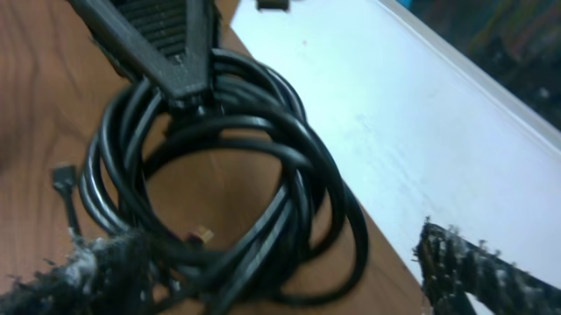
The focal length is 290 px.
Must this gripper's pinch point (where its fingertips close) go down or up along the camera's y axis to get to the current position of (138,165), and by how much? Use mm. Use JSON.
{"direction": "up", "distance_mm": 31}

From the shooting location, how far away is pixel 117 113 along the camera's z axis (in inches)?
4.55

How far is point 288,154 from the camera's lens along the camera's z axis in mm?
109

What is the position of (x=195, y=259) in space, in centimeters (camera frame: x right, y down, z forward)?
(-3.1, 3.9, 10.6)

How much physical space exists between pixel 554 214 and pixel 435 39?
38.9 centimetres

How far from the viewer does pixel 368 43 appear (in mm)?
670

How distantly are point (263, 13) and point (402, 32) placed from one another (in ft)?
1.553

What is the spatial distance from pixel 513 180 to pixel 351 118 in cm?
34.9

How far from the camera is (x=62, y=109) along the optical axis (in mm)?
472

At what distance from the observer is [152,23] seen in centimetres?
11.8

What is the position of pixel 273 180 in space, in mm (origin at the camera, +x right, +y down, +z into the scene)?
(-10, 53, 612)

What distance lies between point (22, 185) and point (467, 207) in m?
0.735

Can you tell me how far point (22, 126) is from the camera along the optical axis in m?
0.422

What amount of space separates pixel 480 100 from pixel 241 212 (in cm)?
49.1

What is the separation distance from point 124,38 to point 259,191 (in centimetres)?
47.4

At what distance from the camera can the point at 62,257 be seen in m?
0.342

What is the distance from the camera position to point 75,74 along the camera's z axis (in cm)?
53.4

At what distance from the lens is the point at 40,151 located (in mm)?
411

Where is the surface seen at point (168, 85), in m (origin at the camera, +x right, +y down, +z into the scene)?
(-0.043, -0.028, 0.111)

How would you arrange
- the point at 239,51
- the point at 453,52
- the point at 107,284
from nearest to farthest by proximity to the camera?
the point at 107,284 → the point at 453,52 → the point at 239,51

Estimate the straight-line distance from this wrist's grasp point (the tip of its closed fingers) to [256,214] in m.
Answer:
0.444

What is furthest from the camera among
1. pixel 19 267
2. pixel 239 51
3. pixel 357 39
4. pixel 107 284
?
pixel 239 51

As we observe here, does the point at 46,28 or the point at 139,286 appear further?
the point at 46,28

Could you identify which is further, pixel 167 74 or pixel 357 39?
pixel 357 39

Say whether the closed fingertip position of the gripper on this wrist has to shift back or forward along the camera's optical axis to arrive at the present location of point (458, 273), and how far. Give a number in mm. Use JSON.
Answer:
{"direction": "back", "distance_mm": 18}

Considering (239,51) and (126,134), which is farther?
(239,51)

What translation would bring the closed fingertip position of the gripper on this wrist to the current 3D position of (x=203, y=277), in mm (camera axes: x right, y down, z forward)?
(-27, 10, 9)
